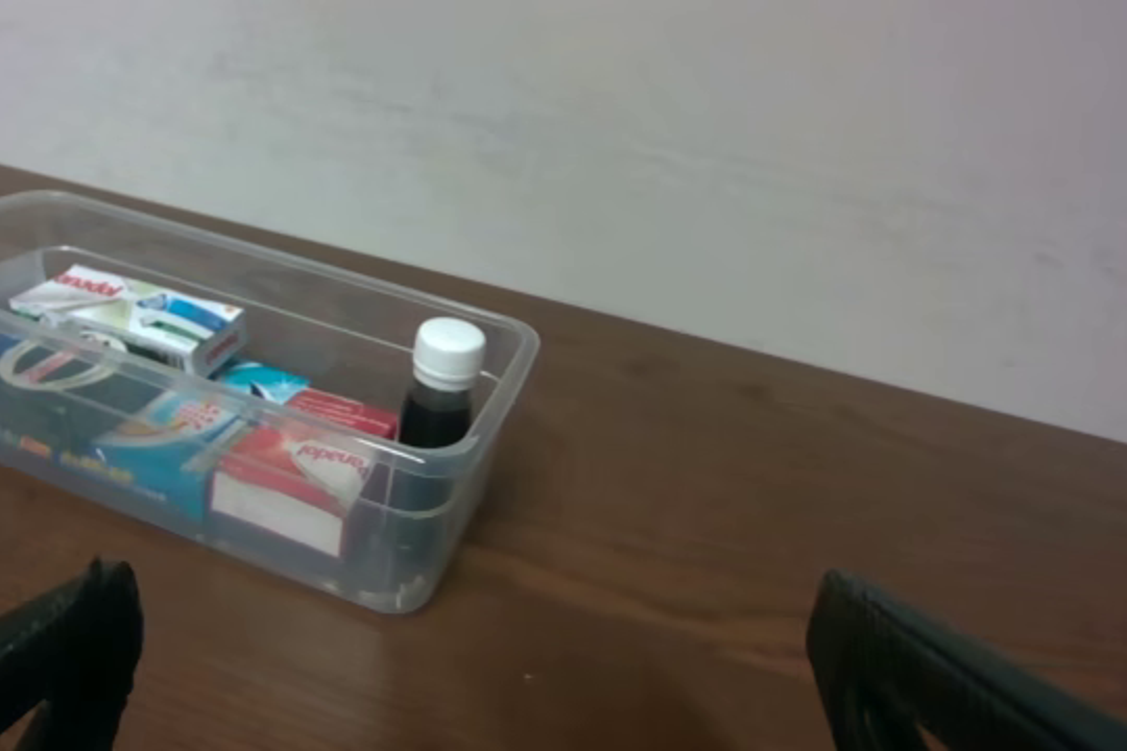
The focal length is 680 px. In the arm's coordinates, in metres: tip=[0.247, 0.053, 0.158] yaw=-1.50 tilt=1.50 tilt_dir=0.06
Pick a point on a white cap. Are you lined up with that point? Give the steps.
White cap: at (449, 341)
Where the gripper would land if lowered straight down: below the image
Error right in the image ≈ -0.006 m
Error up in the image ≈ 0.188 m
Image right, in the arm's axes = (cos(yaw), sin(yaw)) = (cos(-1.50), sin(-1.50)) = (0.071, -0.997)
Image up, in the arm's axes = (-sin(yaw), cos(yaw)) = (0.997, 0.071)
Move = error right × image right + error up × image up = -0.006 × (0.071, -0.997) + 0.188 × (0.997, 0.071) = (0.187, 0.019) m
New position = tip + move = (0.247, 0.053) + (0.187, 0.019) = (0.434, 0.072) m
Length of the move = √(0.187² + 0.019²) = 0.188 m
Lined up (within 0.02 m)? 0.188 ≥ 0.02, so no
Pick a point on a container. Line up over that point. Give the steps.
Container: at (328, 316)
Where the gripper would land if lowered straight down: below the image
Error right in the image ≈ -0.074 m
Error up in the image ≈ 0.280 m
Image right, in the arm's axes = (cos(yaw), sin(yaw)) = (cos(-1.50), sin(-1.50)) = (0.071, -0.997)
Image up, in the arm's axes = (-sin(yaw), cos(yaw)) = (0.997, 0.071)
Move = error right × image right + error up × image up = -0.074 × (0.071, -0.997) + 0.280 × (0.997, 0.071) = (0.274, 0.094) m
New position = tip + move = (0.247, 0.053) + (0.274, 0.094) = (0.521, 0.147) m
Length of the move = √(0.274² + 0.094²) = 0.290 m
Lined up already (within 0.02 m)? 0.290 ≥ 0.02, so no
